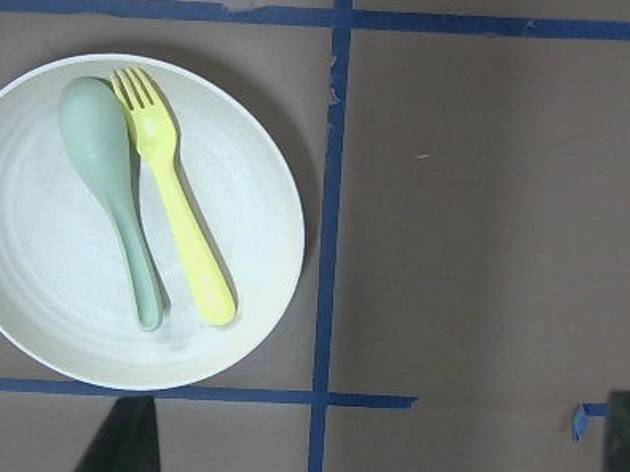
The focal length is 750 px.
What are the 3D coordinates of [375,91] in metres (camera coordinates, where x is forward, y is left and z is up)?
(0.413, -0.034, 0.080)

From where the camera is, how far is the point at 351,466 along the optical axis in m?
0.502

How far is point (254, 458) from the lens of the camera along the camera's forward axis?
0.503 metres

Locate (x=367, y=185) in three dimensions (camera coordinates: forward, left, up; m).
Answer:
(0.434, -0.031, 0.029)

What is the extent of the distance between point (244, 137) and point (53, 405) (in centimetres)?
22.6

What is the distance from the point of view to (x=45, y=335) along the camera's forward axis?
0.454 meters

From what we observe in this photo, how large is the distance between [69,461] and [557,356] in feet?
1.082

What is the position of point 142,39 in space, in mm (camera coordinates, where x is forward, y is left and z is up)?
(408, 94, 108)

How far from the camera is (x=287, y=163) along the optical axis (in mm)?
432

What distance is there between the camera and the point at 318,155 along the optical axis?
42.9cm

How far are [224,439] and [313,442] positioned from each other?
5.9 cm

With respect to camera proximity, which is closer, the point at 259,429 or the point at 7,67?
the point at 7,67

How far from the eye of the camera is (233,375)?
0.482 meters

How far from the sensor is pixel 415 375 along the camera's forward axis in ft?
1.563

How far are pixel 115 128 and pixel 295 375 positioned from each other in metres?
0.191

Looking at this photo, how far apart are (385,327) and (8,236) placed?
9.13 inches

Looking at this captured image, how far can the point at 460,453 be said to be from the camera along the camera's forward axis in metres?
0.496

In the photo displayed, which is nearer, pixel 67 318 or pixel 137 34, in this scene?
pixel 137 34

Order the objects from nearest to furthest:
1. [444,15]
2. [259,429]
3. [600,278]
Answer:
[444,15], [600,278], [259,429]

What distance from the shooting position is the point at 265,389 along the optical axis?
485 mm

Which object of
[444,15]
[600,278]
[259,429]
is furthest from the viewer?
[259,429]

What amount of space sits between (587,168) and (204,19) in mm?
230
